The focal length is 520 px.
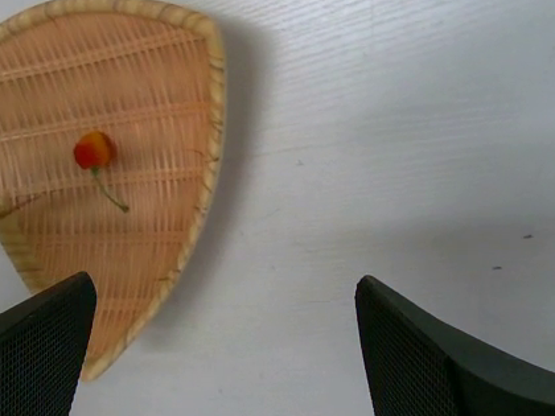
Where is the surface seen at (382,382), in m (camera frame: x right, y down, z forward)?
(0.025, 0.041, 0.121)

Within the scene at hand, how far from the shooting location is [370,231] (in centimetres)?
29.4

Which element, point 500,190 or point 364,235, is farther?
point 364,235

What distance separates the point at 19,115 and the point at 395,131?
24.3cm

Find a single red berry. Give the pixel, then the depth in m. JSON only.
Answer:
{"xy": [94, 151], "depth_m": 0.321}

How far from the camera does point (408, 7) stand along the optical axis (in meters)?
0.258

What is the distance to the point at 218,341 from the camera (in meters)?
0.352

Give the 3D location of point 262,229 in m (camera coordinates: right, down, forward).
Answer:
(-0.010, 0.013, 0.317)

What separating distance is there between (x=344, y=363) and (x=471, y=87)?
0.177 m

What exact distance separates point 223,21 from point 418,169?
0.134 meters

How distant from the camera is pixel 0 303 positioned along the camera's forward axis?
417mm

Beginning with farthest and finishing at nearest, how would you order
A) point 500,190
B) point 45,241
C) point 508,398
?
point 45,241
point 500,190
point 508,398

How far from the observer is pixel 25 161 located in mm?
346

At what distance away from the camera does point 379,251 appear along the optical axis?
296 mm

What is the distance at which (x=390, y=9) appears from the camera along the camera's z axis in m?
0.261

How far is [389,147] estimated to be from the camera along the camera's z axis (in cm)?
27.9

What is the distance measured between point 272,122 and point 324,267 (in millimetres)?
90

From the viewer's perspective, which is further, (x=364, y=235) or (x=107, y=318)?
(x=107, y=318)
